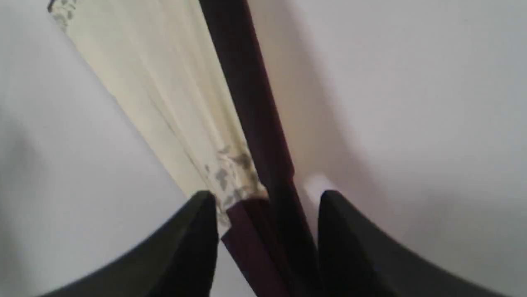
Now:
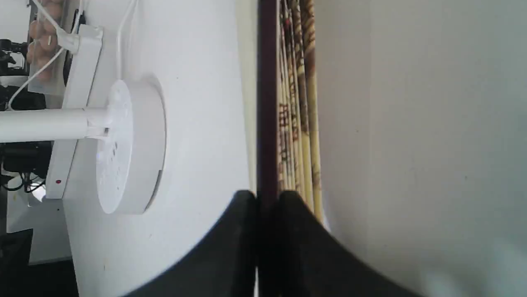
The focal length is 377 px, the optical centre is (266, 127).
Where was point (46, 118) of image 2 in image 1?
out of view
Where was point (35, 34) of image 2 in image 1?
out of view
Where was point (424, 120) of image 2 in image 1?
out of view
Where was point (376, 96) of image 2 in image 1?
out of view
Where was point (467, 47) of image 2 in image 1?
out of view
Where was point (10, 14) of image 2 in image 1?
out of view
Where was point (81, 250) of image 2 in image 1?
out of view
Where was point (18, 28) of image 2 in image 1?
out of view
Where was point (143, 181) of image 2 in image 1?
out of view
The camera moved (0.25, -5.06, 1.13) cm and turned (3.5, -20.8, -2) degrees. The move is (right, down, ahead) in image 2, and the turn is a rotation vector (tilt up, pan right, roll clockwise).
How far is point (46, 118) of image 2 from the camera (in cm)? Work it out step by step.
Same point in image 1: out of view, so can't triangulate
Estimated depth ~ 36.9 cm
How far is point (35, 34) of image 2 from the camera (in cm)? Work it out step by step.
Same point in image 1: out of view, so can't triangulate
Estimated depth ~ 112.6 cm
